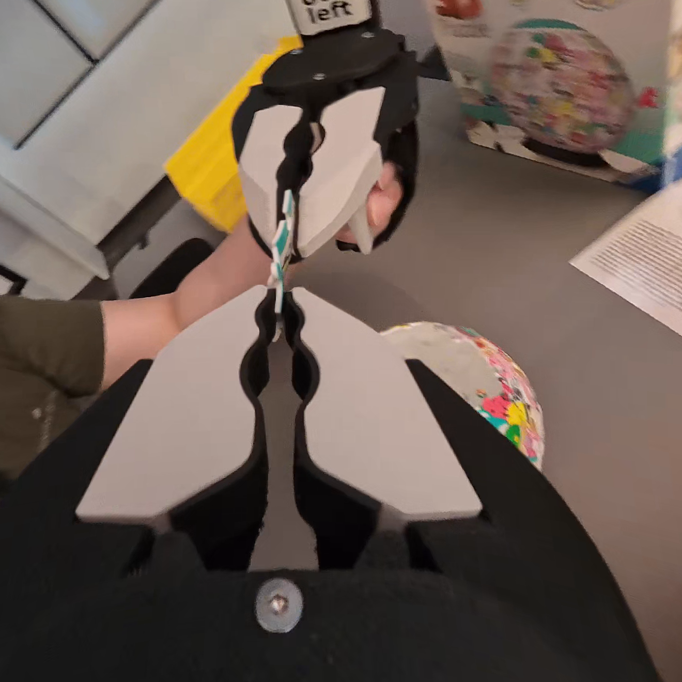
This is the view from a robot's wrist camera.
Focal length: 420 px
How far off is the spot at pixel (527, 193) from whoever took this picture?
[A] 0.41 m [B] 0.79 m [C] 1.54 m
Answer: A
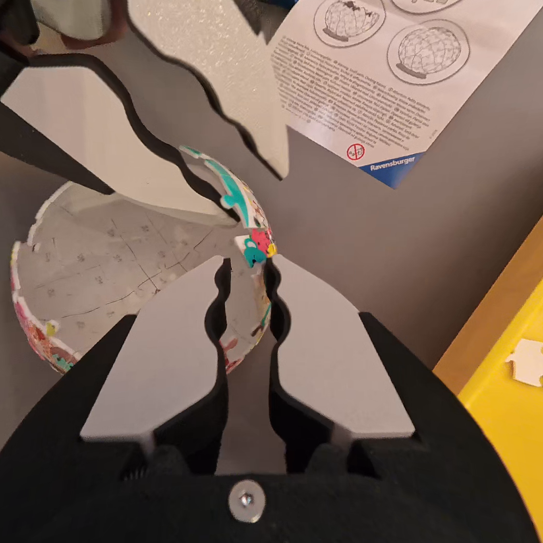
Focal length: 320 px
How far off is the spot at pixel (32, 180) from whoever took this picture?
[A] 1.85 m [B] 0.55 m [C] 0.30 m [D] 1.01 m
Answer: C
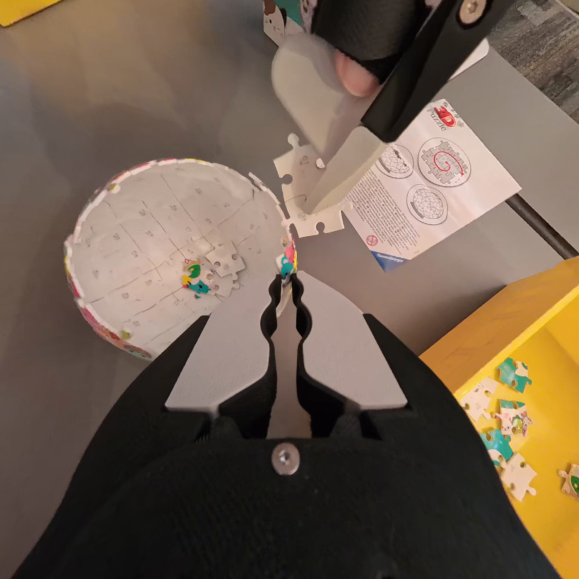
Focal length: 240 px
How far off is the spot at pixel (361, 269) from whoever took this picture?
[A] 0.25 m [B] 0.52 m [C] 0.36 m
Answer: A
